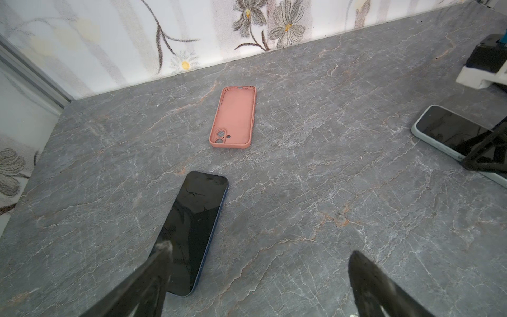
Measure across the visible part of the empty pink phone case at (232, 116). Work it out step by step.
Actual size ≈ 7.8 cm
Opposite edges: (215, 114), (253, 119)
Size in the image = √((253 - 215)² + (119 - 114)²) = 38 px
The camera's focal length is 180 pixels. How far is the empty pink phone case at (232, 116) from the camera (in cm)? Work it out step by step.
Depth = focal length · actual size / size in the image = 180 · 7.8 / 38 = 36.9 cm
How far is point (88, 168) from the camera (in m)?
0.320
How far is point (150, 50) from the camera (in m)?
0.429
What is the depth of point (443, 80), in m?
0.349
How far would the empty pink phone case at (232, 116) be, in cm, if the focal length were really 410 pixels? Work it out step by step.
Depth = focal length · actual size / size in the image = 410 · 7.8 / 38 = 84.2 cm
